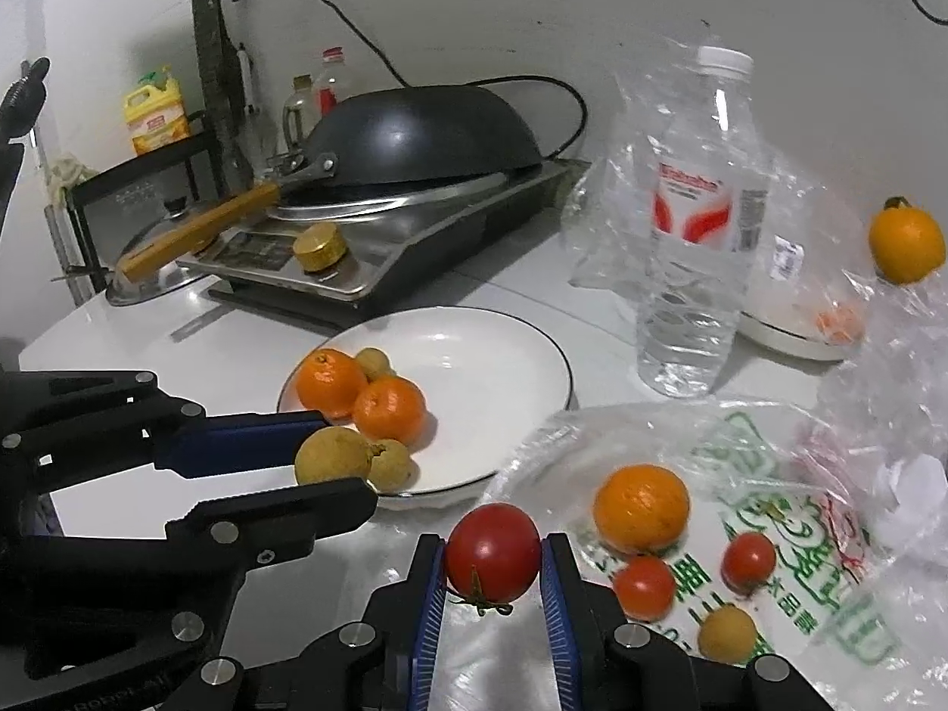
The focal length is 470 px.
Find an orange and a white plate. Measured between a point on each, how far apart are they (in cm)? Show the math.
Orange: at (642, 504), depth ≈ 19.0 cm
White plate: at (487, 371), depth ≈ 31.3 cm
Difference across the image ≈ 9.7 cm
Depth difference = 31.3 − 19.0 = 12.3 cm
Distance = √(difference across the image² + depth difference²) = √(9.7² + 12.3²) = 15.7 cm
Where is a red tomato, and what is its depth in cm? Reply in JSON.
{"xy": [642, 586], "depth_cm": 18.0}
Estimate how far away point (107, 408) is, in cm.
11.4
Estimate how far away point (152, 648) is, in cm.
6.2
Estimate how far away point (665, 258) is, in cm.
25.2
